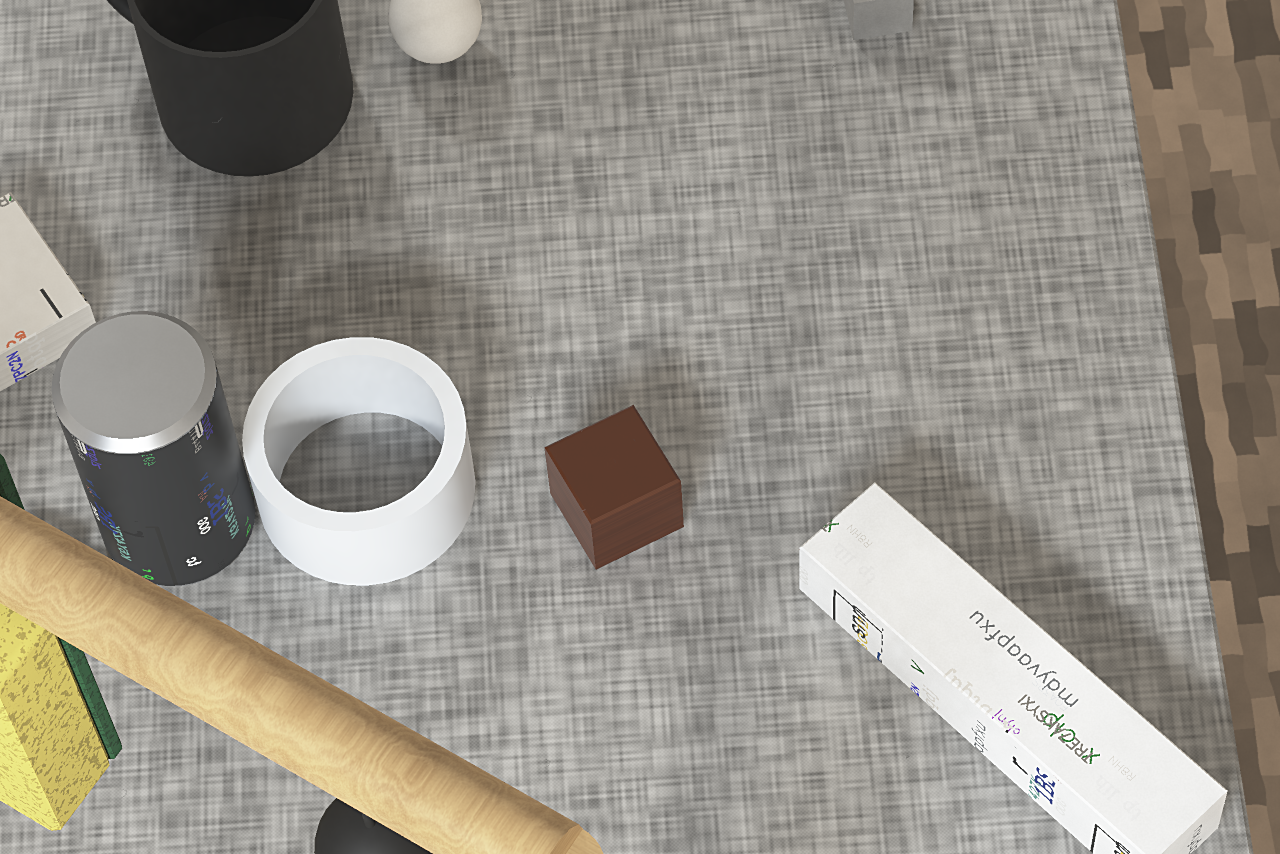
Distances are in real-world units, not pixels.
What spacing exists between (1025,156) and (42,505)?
18.22 inches

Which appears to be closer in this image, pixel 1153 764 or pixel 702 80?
pixel 1153 764

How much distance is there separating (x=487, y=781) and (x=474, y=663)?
474mm

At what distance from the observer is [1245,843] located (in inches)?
54.87

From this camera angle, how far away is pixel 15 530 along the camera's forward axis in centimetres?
101.8

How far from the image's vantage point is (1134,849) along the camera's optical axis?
4.448 feet

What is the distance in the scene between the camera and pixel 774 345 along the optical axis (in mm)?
1520

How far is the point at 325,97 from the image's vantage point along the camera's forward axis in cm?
155.7

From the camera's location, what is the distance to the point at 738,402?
1506 mm

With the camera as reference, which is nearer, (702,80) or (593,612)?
(593,612)

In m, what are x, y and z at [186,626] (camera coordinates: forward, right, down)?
(1.001, -0.131, 0.057)

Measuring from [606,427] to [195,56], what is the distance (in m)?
0.244

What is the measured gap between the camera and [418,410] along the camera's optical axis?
1.495 metres

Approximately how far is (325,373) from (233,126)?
13.7 cm

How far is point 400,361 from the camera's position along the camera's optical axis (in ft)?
4.814

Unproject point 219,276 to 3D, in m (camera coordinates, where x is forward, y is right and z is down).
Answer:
(1.550, -0.187, -0.067)
